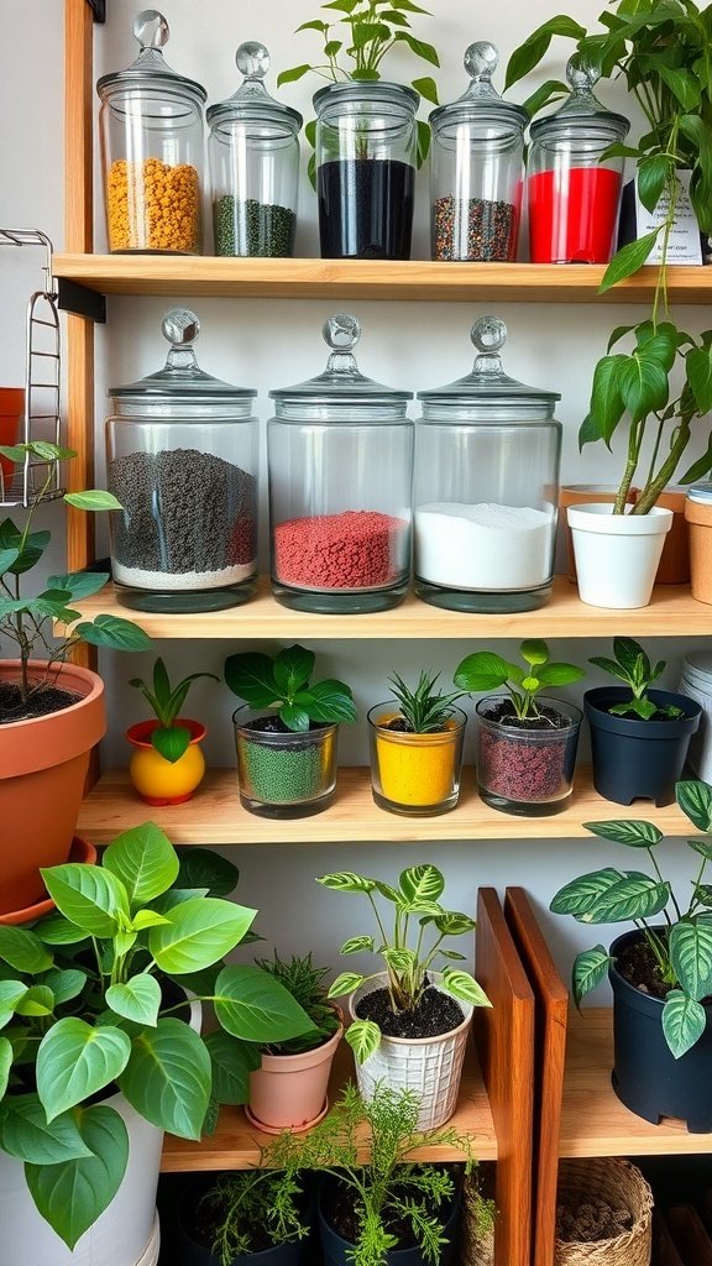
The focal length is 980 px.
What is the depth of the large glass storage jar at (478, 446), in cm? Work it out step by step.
Edges: (492, 316), (483, 613)
True size ≈ 38.2 cm
Apparent size = √((492 - 483)² + (613 - 316)²) = 297 px
Distance from the camera = focal length · true size / apparent size = 980 · 38.2 / 297 = 126.0 cm
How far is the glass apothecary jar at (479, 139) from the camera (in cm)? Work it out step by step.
Edges: (479, 41), (479, 261)
True size ≈ 26.4 cm
Apparent size = 261 - 41 = 220 px
Distance from the camera = focal length · true size / apparent size = 980 · 26.4 / 220 = 117.6 cm
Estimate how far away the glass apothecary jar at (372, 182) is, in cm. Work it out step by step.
Edges: (365, 82), (365, 260)
True size ≈ 20.8 cm
Apparent size = 260 - 82 = 178 px
Distance from the camera = focal length · true size / apparent size = 980 · 20.8 / 178 = 114.5 cm
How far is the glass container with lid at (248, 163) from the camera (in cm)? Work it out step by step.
Edges: (253, 41), (253, 258)
True size ≈ 25.9 cm
Apparent size = 258 - 41 = 217 px
Distance from the camera = focal length · true size / apparent size = 980 · 25.9 / 217 = 117.0 cm
